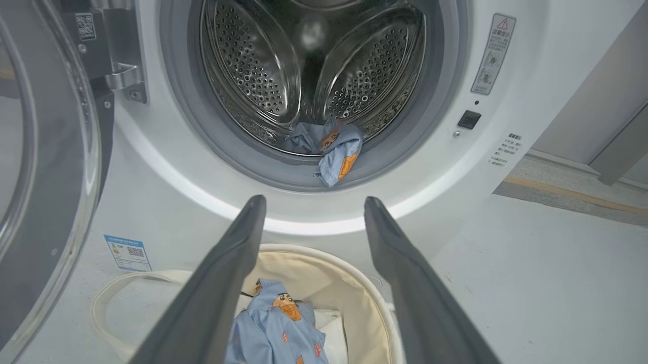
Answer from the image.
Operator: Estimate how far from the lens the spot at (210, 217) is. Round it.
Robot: ~40 centimetres
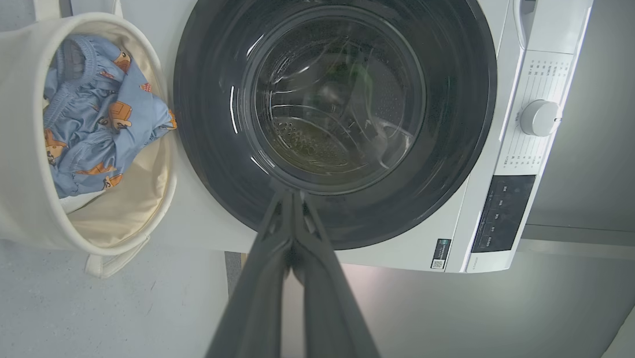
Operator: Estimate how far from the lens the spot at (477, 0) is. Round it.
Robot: ~39 centimetres
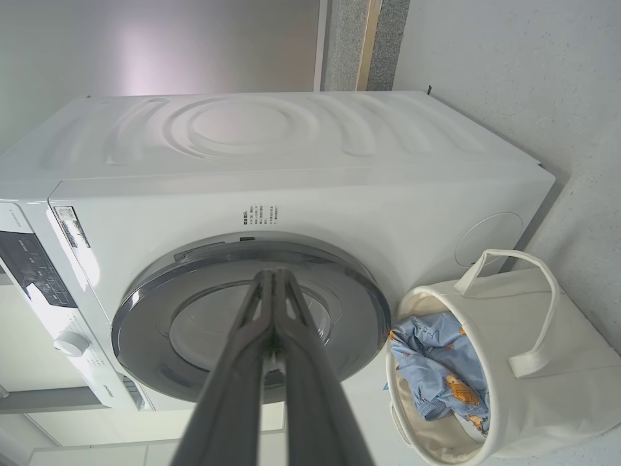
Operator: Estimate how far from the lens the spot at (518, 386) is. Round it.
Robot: ~39 centimetres
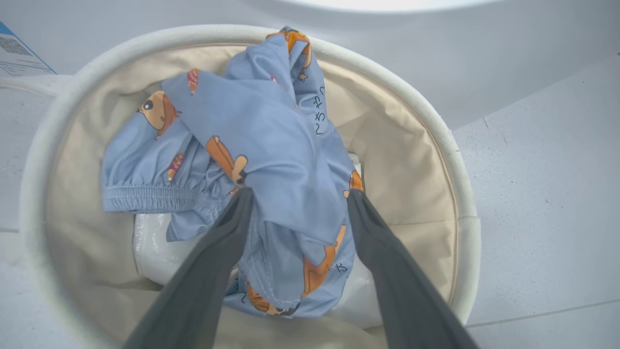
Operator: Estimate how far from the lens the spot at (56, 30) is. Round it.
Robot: ~19 centimetres
